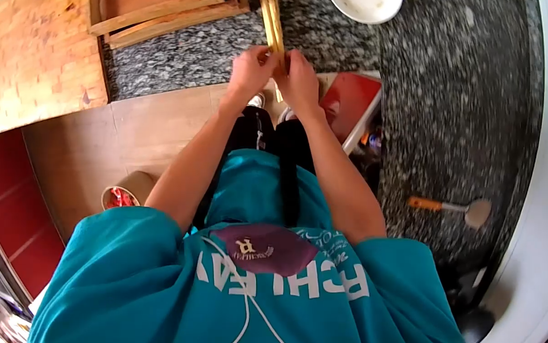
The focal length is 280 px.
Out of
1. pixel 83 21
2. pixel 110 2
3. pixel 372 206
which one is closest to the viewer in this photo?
pixel 372 206

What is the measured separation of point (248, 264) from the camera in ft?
0.997

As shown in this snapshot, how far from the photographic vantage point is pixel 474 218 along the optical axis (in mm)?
725

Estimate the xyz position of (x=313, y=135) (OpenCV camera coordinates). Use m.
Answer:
(0.069, -0.061, 0.475)

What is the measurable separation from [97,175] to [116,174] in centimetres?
16.5

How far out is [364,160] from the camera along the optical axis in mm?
1275

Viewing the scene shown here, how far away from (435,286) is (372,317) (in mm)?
106

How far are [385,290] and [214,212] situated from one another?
0.285 meters

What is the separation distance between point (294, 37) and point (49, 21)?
658 mm

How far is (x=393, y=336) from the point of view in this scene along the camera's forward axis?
8.56 inches

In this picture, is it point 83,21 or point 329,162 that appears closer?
point 329,162

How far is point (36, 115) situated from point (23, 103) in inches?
2.85

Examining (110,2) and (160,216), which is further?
(110,2)

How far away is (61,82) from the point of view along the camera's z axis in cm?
56.0

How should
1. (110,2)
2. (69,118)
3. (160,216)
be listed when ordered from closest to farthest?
(160,216) → (110,2) → (69,118)

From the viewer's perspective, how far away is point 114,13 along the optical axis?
0.447 m

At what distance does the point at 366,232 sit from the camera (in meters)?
0.375

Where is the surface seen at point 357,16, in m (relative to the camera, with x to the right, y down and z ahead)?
(0.195, -0.333, 0.525)

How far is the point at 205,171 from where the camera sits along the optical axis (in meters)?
0.416

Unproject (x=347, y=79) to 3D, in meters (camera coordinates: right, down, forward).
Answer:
(0.371, -0.441, 1.279)

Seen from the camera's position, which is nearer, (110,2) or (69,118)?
(110,2)

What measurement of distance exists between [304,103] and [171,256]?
0.338m

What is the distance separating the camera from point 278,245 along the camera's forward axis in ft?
1.094
